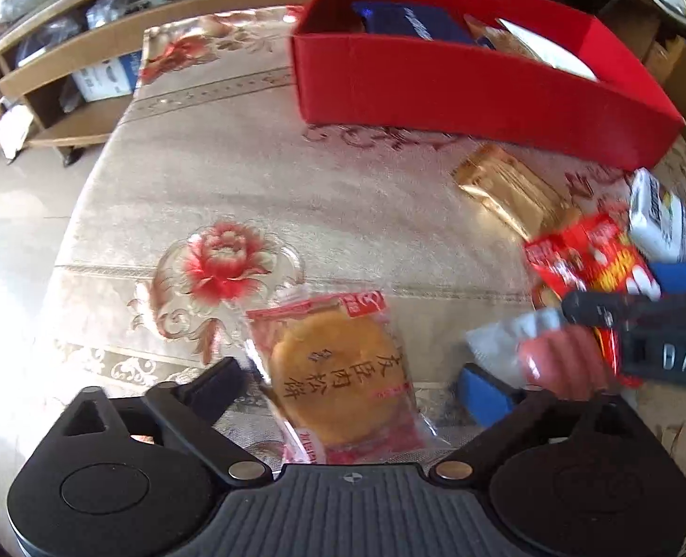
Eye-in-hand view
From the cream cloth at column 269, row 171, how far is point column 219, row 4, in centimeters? 26.9 centimetres
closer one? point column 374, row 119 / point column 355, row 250 point column 355, row 250
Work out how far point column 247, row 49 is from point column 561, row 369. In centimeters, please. 35.6 centimetres
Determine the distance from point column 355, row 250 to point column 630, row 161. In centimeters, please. 22.6 centimetres
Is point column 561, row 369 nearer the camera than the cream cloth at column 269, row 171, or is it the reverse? point column 561, row 369
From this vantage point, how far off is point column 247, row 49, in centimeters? 28.0 centimetres
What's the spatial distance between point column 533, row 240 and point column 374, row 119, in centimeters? 12.4 centimetres
